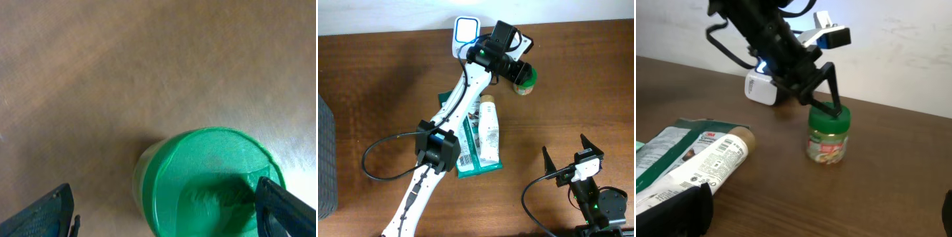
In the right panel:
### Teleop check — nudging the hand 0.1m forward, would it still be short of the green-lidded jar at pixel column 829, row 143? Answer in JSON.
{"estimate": true}

